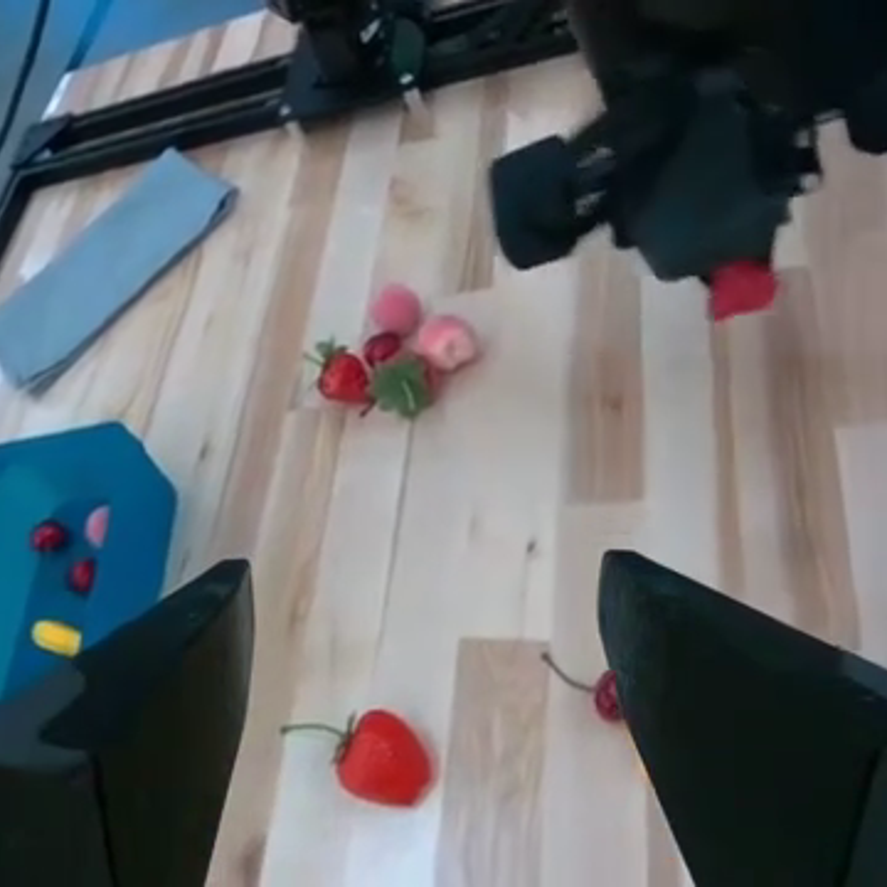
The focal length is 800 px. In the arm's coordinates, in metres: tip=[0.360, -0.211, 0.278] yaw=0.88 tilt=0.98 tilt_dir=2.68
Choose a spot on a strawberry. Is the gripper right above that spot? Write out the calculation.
Strawberry: at (742, 291)
Spot straight below the gripper: (600, 856)
Gap right in the picture ~ 0.098 m
Gap up in the picture ~ 0.187 m
Picture right, in the arm's axes = (cos(yaw), sin(yaw)) = (cos(0.88), sin(0.88)) = (0.637, 0.771)
Picture up, in the arm's axes = (-sin(yaw), cos(yaw)) = (-0.771, 0.637)
Move = gap right * picture right + gap up * picture up = 0.098 * (0.637, 0.771) + 0.187 * (-0.771, 0.637) = (-0.082, 0.195) m
Target = tip + move = (0.360, -0.211) + (-0.082, 0.195) = (0.278, -0.016) m
Distance to move = sqrt((-0.082)**2 + 0.195**2) = 0.212 m
Lined up (within 0.02 m)? 0.212 >= 0.02, so no
